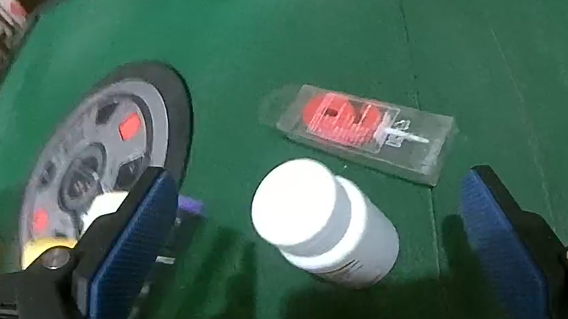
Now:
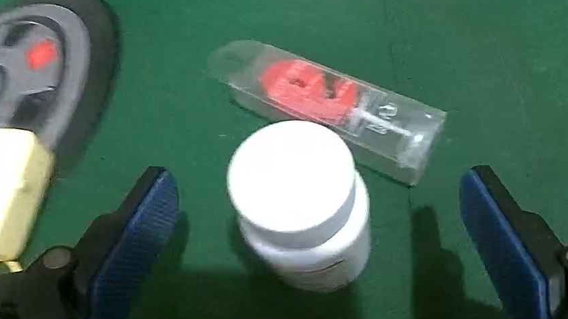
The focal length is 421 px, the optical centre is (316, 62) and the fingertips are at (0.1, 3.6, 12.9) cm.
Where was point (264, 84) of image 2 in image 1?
[303, 120]
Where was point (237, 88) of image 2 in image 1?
[283, 128]
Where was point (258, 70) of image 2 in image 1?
[298, 109]
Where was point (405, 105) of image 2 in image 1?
[416, 117]
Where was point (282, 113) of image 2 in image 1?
[318, 144]
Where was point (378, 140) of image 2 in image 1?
[394, 153]
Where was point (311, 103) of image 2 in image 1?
[340, 130]
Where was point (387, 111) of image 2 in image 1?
[401, 125]
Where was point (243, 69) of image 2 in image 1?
[286, 110]
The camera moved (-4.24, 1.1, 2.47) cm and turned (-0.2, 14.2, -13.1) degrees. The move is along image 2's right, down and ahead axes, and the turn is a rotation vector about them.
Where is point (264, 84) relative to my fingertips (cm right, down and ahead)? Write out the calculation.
Same point in image 1: (303, 120)
Lens distortion: small
Without the rotation = (303, 120) rotated by (0.2, -14.2, 13.1) degrees = (183, 104)
Shift in x = 183 - 264 = -81 px
Pixels from centre = 183 - 316 = -133 px
Depth = (focal length * move right - pixels from centre * move ahead) / shift = (421 * (-4.24) - (-133) * 2.47) / (-81) = (-1785.04 - (-328.51)) / (-81) = -1456.53 / (-81) = 18.0 cm
Right of the camera = (x - centre x) * depth / focal length = (264 - 316) * 18.0 / 421 = -2.2 cm
Down from the camera = (y - centre y) * depth / focal length = (84 - 62) * 18.0 / 421 = 0.9 cm
From the fingertips = (right, down, depth) - fingertips = (-2.2, 0.9, 18.0) - (0.1, 3.6, 12.9) = (-2.3, -2.7, 5.1) cm
Between the fingers? no
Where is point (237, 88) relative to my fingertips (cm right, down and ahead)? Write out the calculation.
Same point in image 1: (283, 128)
Lens distortion: small
Without the rotation = (283, 128) rotated by (0.2, -14.2, 13.1) degrees = (159, 108)
Shift in x = 159 - 237 = -78 px
Pixels from centre = 159 - 316 = -157 px
Depth = (focal length * move right - pixels from centre * move ahead) / shift = (421 * (-4.24) - (-157) * 2.47) / (-78) = (-1785.04 - (-387.79)) / (-78) = -1397.25 / (-78) = 17.9 cm
Right of the camera = (x - centre x) * depth / focal length = (237 - 316) * 17.9 / 421 = -3.4 cm
Down from the camera = (y - centre y) * depth / focal length = (88 - 62) * 17.9 / 421 = 1.1 cm
From the fingertips = (right, down, depth) - fingertips = (-3.4, 1.1, 17.9) - (0.1, 3.6, 12.9) = (-3.5, -2.5, 5.0) cm
Between the fingers? no
